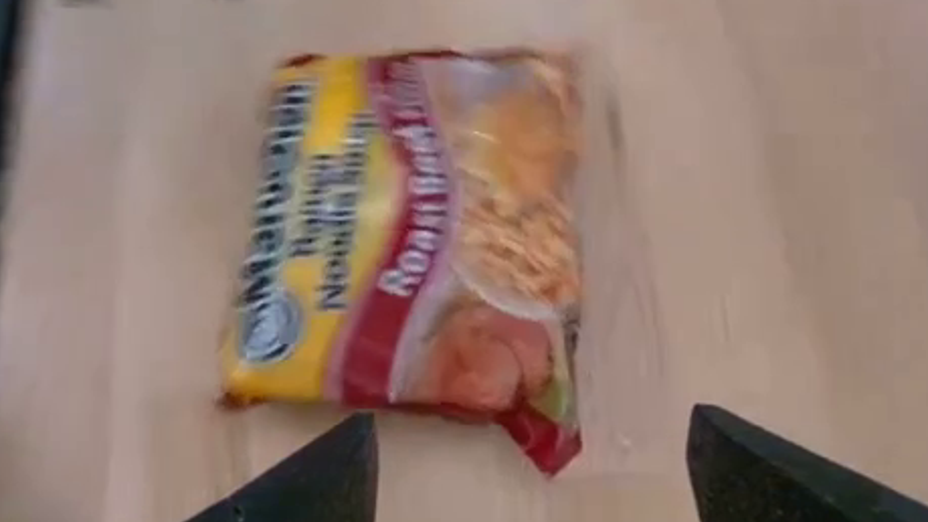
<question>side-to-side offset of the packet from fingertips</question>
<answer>Probably 1 inch left.</answer>
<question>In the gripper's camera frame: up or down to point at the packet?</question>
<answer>The gripper should go up.</answer>
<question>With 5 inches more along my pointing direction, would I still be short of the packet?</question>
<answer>no</answer>
